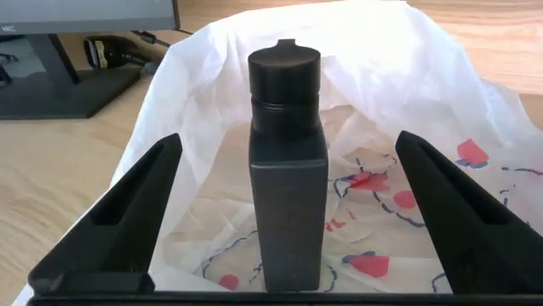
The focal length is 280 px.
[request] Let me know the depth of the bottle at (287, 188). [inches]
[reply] 4.7 inches.
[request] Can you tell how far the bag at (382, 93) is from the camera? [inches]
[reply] 8.9 inches.
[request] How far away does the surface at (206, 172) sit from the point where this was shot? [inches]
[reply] 9.6 inches.
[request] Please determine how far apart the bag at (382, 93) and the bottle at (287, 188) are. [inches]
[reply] 6.0 inches.
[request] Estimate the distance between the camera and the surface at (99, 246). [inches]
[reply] 2.6 inches.
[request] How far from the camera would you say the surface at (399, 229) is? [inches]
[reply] 7.9 inches.
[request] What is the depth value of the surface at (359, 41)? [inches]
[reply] 8.6 inches.
